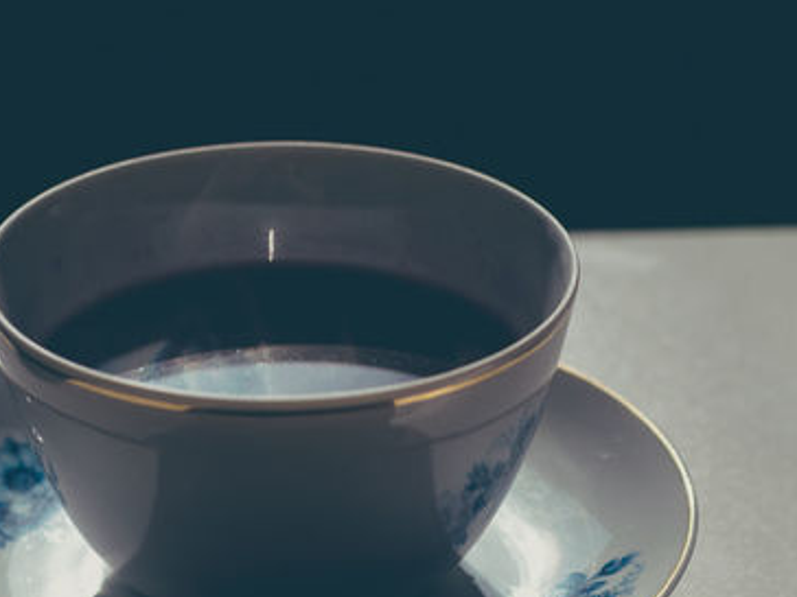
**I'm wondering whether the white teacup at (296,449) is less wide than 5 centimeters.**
nope

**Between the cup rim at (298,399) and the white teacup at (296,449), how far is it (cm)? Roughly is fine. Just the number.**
1

